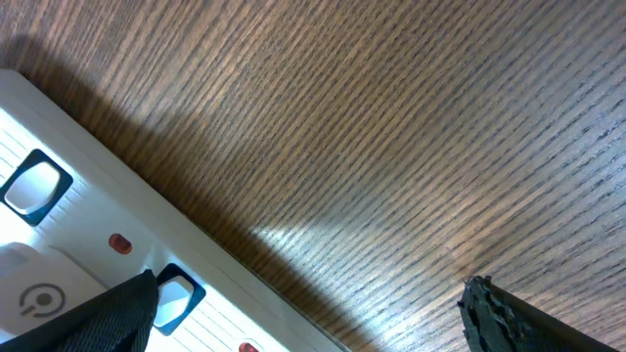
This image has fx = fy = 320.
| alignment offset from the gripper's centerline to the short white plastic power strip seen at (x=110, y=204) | 63 millimeters left / 21 millimeters up |
